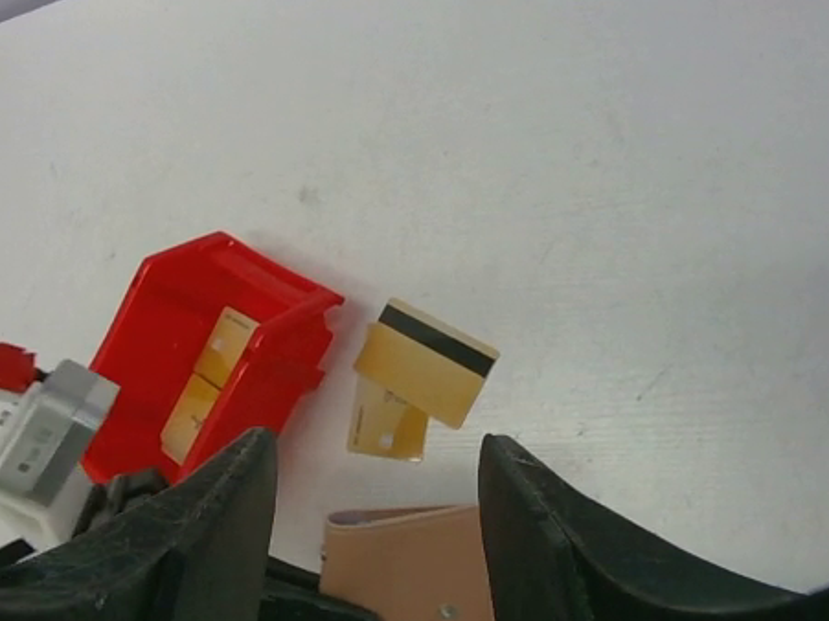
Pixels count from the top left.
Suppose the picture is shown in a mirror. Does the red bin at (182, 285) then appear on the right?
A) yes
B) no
A
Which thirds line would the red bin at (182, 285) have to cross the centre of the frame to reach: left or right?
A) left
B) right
B
